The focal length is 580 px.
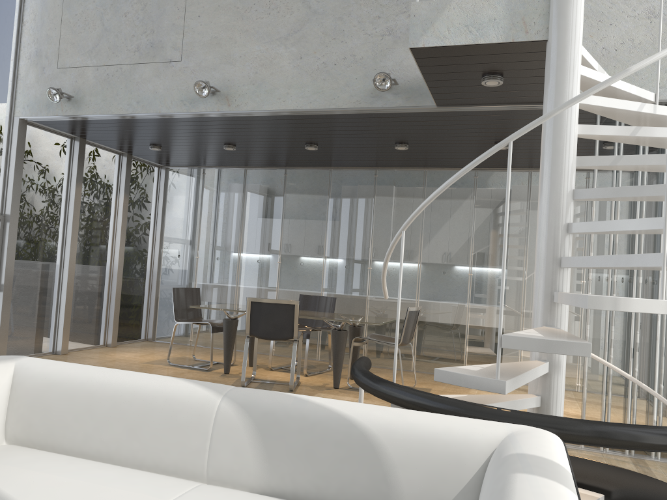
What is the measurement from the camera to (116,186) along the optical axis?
26.4ft

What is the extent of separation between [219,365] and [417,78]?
417 cm

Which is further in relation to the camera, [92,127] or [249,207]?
[249,207]

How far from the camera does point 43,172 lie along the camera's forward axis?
6.83m

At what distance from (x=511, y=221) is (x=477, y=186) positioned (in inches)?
24.6

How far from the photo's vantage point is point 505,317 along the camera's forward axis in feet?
23.8

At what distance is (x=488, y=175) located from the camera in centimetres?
741

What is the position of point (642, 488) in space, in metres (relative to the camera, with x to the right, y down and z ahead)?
(2.10, 1.62, 3.92)

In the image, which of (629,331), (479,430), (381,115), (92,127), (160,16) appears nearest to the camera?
(479,430)

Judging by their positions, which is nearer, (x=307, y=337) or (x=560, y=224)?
(x=560, y=224)

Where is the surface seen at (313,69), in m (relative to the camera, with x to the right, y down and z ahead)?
(-0.18, -1.65, 5.27)

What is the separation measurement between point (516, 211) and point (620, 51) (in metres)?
3.02

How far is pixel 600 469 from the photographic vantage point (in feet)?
13.6

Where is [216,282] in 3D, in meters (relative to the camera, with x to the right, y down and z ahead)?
(-1.73, 0.48, 8.55)

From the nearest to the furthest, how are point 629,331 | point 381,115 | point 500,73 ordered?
point 500,73, point 629,331, point 381,115

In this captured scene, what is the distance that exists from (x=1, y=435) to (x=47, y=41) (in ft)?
16.7

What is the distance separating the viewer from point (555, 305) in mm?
3299

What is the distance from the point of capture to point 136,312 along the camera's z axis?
861 centimetres

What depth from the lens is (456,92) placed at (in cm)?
451

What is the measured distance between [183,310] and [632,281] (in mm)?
4948

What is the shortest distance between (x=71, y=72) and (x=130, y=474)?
16.9 feet

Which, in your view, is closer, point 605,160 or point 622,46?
point 605,160

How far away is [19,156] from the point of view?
635cm
